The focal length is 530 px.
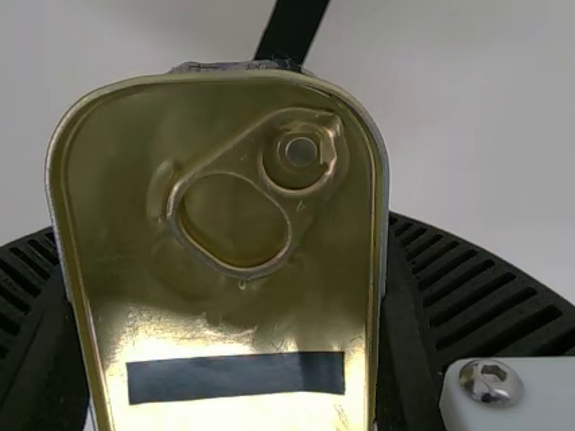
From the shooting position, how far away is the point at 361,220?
0.087m

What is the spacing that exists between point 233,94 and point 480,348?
5.2 centimetres

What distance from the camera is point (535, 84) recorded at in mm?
219

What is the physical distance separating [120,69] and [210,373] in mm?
160

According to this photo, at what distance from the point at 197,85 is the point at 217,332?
0.041 metres

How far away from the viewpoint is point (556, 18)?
0.212 meters

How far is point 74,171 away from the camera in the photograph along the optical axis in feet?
0.271

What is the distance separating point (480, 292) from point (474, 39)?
6.22 inches

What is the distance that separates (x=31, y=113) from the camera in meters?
0.217

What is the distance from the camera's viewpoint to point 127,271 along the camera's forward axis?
87mm

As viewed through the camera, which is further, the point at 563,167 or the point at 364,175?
the point at 563,167

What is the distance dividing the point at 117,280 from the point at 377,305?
0.144 feet

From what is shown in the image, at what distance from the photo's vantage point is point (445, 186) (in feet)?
0.751

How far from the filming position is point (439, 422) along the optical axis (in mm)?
67

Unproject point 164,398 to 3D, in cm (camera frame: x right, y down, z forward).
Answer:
(-2.1, 3.2, 9.3)

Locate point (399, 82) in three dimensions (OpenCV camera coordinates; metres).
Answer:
(0.046, -0.055, 0.218)

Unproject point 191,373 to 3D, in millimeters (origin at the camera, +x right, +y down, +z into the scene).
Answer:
(-17, 27, 93)

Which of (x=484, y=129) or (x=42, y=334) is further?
(x=484, y=129)

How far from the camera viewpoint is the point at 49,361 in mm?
77

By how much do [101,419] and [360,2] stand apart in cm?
17.9
